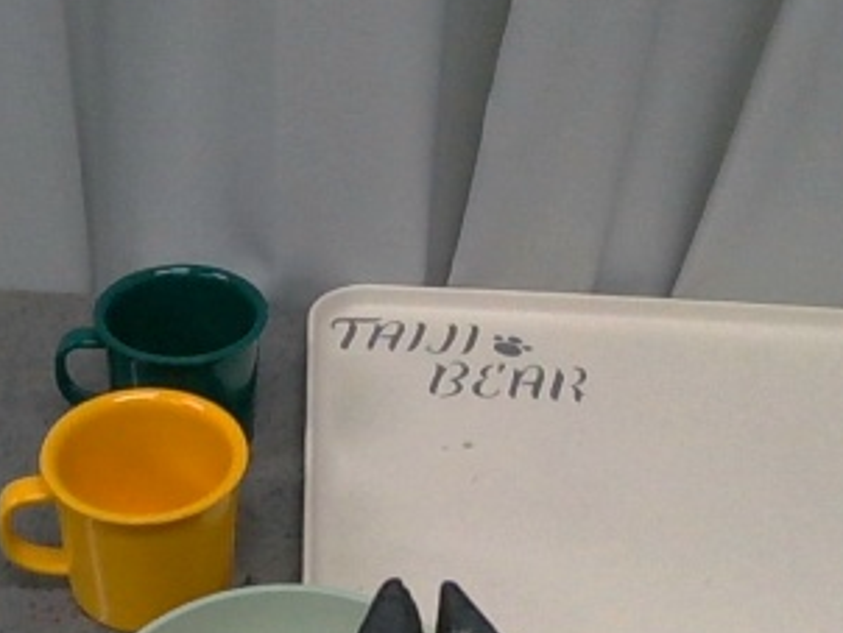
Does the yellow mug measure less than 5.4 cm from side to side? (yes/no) No
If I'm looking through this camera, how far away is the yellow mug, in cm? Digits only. 44.8
